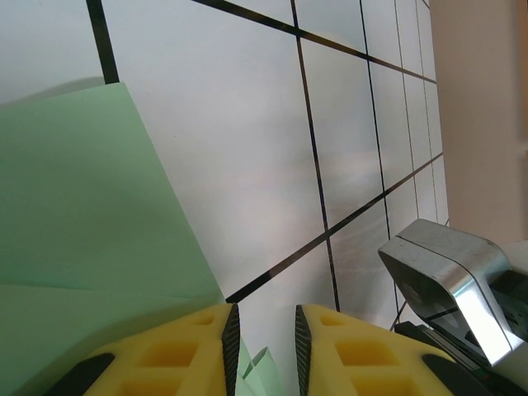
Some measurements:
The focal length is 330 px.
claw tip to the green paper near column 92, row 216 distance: 5 cm
